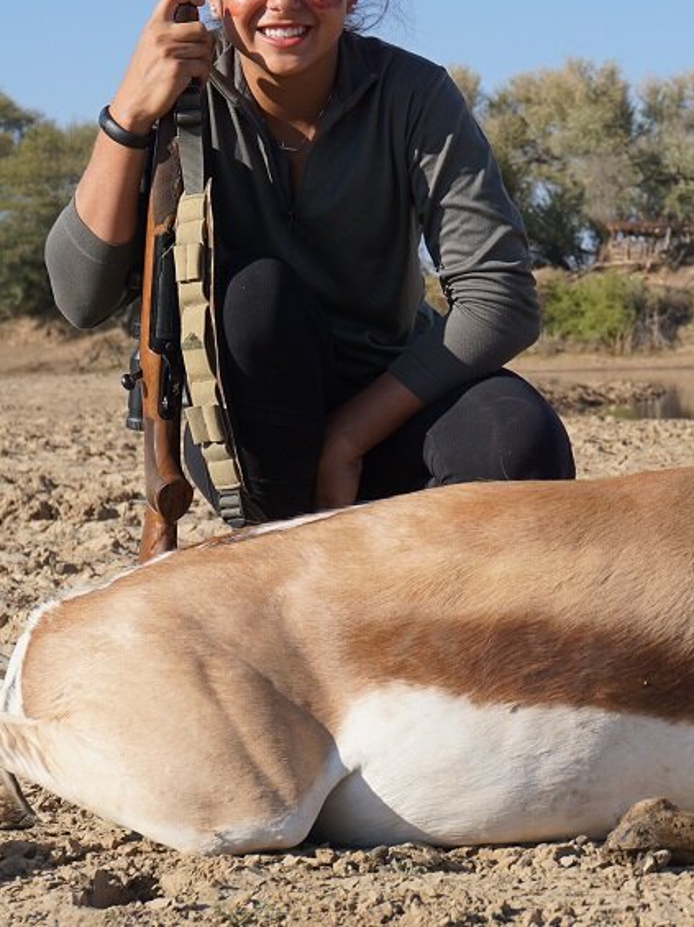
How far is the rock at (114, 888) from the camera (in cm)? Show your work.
Endpoints: (81, 892), (159, 892)
Actual size ≈ 16.5 cm
Size in the image = 159 − 81 = 78 px
Focal length ≈ 1750 px
Distance = focal length × actual size ÷ size in the image = 1750 × 16.5 ÷ 78 = 370.2 cm
